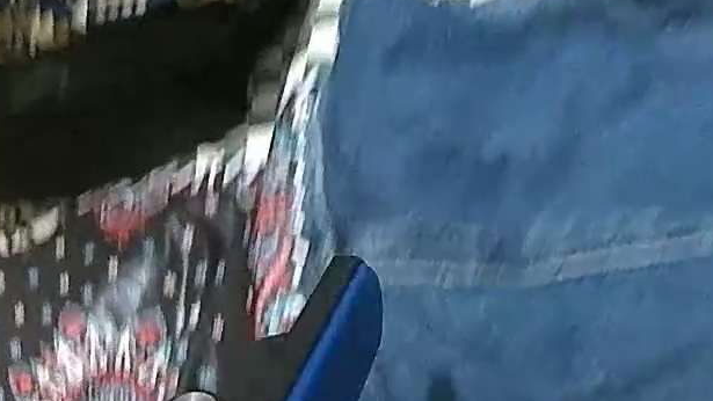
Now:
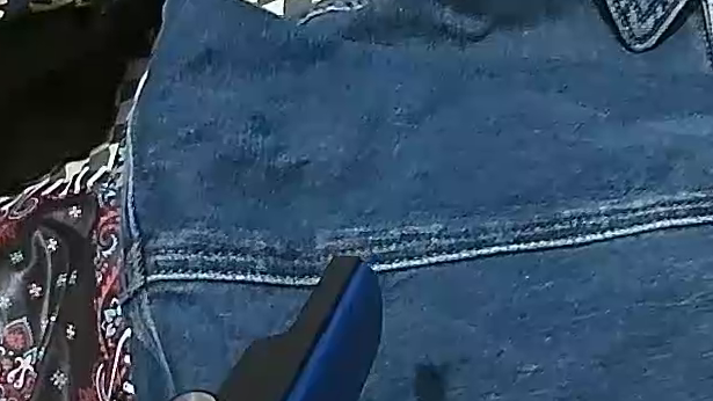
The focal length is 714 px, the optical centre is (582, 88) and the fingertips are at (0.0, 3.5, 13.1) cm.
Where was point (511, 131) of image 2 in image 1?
[704, 127]
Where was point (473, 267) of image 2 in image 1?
[692, 266]
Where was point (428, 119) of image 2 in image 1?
[623, 115]
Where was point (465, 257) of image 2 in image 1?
[682, 257]
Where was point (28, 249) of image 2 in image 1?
[160, 242]
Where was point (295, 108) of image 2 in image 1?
[493, 100]
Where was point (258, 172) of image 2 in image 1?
[464, 166]
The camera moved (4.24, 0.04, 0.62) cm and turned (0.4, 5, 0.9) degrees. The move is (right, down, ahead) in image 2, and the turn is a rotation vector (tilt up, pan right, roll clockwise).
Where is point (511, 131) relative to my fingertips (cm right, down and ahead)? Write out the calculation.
Same point in image 1: (704, 127)
Lens distortion: small
With the camera's turn undone = (704, 127) rotated by (-0.4, -5, -0.9) degrees = (641, 130)
Shift in x = 641 - 511 = 130 px
Pixels from centre = 641 - 582 = 59 px
Depth = (focal length × move right - pixels from centre × move ahead) / shift = (714 × 4.24 - 59 × 0.62) / 130 = (3027.36 - 36.58) / 130 = 2990.78 / 130 = 23.0 cm
Right of the camera = (x - centre x) × depth / focal length = (511 - 582) × 23.0 / 714 = -2.3 cm
Down from the camera = (y - centre y) × depth / focal length = (131 - 88) × 23.0 / 714 = 1.4 cm
From the fingertips = (right, down, depth) - fingertips = (-2.3, 1.4, 23.0) - (0.0, 3.5, 13.1) = (-2.3, -2.1, 9.9) cm
Between the fingers? no
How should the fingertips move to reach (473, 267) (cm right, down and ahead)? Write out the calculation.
Same point in image 1: (692, 266)
Lens distortion: small
With the camera's turn undone = (692, 266) rotated by (-0.4, -5, -0.9) degrees = (632, 268)
Shift in x = 632 - 473 = 159 px
Pixels from centre = 632 - 582 = 50 px
Depth = (focal length × move right - pixels from centre × move ahead) / shift = (714 × 4.24 - 50 × 0.62) / 159 = (3027.36 - 31) / 159 = 2996.36 / 159 = 18.8 cm
Right of the camera ≈ -3.0 cm
Down from the camera ≈ 4.9 cm
From the fingertips = (right, down, depth) - fingertips = (-3.0, 4.9, 18.8) - (0.0, 3.5, 13.1) = (-3.0, 1.4, 5.7) cm
Between the fingers? no
